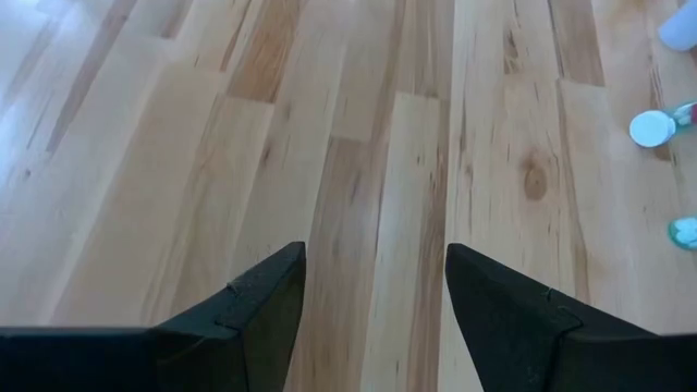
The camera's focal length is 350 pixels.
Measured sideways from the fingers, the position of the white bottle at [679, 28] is 11 in to the right.
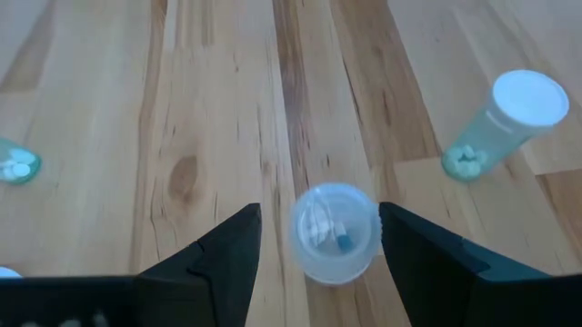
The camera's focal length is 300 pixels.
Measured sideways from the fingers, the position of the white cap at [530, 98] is 3 in to the right.
